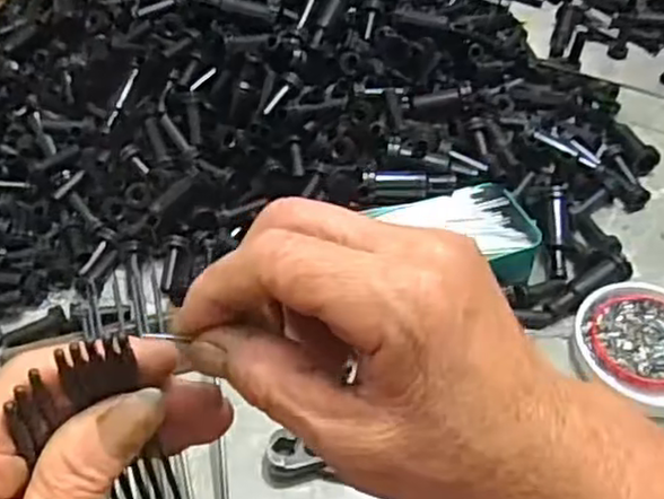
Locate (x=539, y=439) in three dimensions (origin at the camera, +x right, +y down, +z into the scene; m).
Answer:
(0.056, 0.051, 0.210)

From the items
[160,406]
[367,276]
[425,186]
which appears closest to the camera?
[367,276]

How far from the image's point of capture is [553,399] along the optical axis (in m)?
0.220

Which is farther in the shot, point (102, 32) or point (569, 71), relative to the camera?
point (569, 71)

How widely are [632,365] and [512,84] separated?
270mm

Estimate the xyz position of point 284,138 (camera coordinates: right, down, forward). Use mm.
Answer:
(-35, -80, 545)

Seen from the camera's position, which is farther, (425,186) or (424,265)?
(425,186)

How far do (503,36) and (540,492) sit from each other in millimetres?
571

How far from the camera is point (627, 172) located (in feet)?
1.973

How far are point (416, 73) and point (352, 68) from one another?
0.228 feet

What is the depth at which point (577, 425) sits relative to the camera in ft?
0.722

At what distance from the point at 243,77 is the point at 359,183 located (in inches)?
4.78

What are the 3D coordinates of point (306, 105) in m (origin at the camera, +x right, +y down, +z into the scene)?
(-0.018, -0.102, 0.536)

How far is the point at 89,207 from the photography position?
1.788 feet

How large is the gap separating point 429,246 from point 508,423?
0.168 ft

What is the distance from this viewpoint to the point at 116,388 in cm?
23.7

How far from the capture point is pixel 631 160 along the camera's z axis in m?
0.612

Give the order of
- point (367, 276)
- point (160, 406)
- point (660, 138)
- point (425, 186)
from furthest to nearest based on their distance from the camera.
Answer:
point (660, 138), point (425, 186), point (160, 406), point (367, 276)

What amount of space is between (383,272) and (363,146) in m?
0.354

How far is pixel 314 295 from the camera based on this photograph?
20.2 centimetres

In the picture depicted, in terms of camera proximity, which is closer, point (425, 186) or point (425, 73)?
point (425, 186)

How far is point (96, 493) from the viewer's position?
0.746 feet

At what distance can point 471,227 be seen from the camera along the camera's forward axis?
20.95 inches
